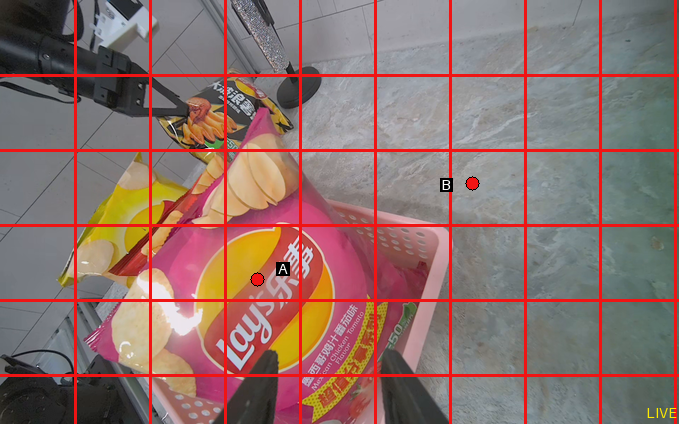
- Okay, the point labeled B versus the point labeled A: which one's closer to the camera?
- the point labeled A
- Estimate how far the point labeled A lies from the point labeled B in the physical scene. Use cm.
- 28.2 cm
